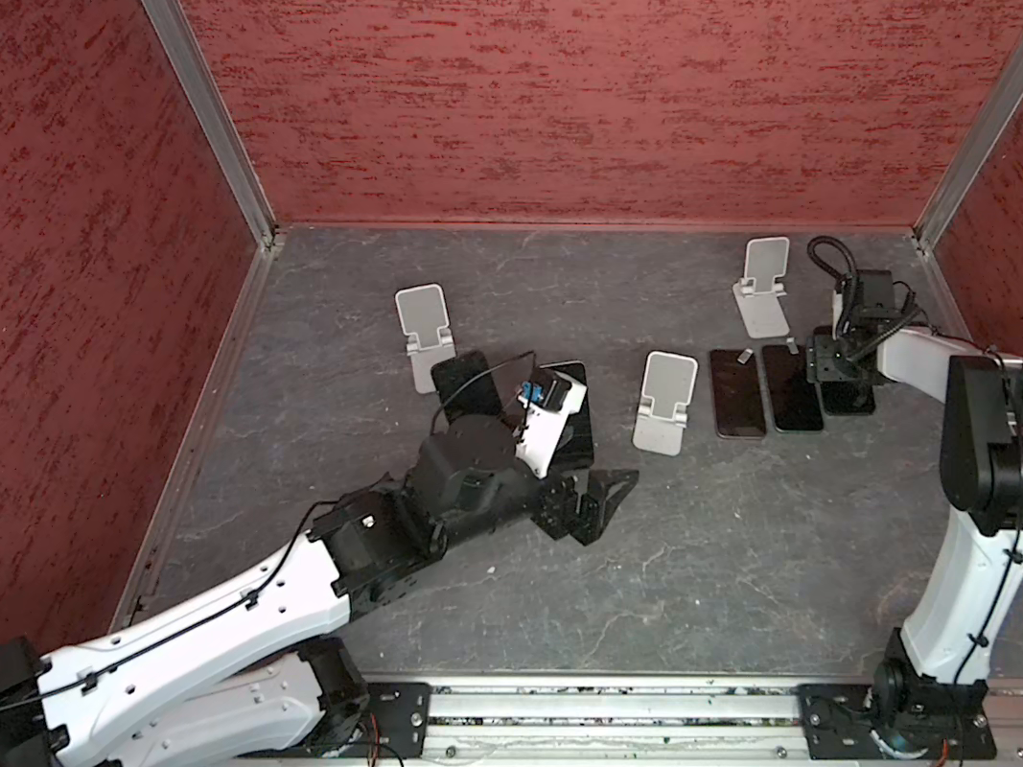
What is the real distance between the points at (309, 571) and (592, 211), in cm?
85.1
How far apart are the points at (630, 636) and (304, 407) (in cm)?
54.9
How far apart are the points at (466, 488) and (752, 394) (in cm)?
59.6
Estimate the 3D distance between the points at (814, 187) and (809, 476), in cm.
50.4
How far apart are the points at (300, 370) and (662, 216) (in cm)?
66.2
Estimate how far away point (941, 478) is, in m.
0.599
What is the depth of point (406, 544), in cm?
53.9
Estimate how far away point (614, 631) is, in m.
0.819
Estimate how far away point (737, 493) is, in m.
0.930
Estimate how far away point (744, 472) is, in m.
0.948
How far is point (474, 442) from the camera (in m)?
0.542
